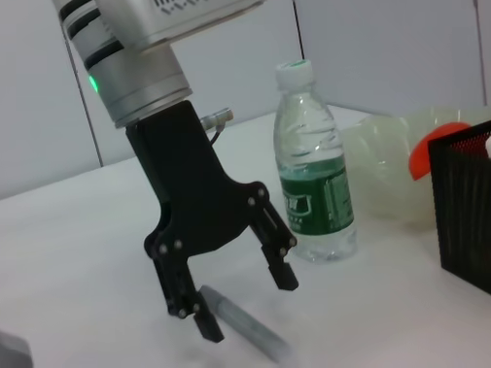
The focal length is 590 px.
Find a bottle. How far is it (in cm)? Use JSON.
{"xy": [315, 184], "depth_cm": 51.2}
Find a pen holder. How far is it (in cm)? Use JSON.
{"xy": [473, 192], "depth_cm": 42.4}
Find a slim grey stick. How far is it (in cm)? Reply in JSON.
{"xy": [248, 328], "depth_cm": 44.7}
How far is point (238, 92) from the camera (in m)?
1.039
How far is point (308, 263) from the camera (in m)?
0.541
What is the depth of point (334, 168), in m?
0.512
